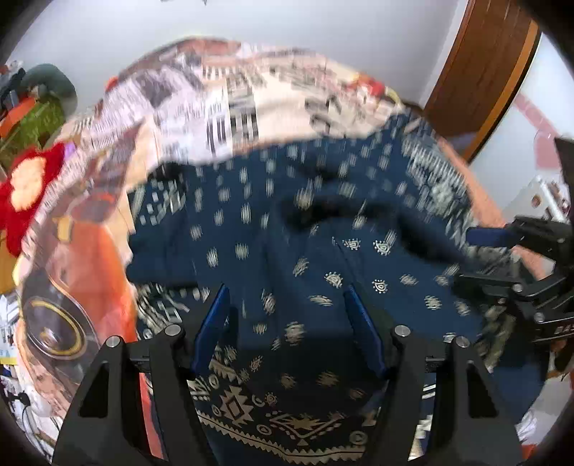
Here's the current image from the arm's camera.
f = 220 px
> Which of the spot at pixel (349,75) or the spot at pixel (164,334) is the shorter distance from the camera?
the spot at pixel (164,334)
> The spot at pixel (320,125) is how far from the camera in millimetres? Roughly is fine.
329 mm
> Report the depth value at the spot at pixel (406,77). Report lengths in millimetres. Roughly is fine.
1462 mm
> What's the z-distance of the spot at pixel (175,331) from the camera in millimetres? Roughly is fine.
69 mm
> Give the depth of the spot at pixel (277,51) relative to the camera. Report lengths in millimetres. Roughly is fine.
511 mm
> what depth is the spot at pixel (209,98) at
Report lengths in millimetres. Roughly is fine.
308 mm
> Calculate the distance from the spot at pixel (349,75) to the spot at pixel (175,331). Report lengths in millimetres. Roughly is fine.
636 mm
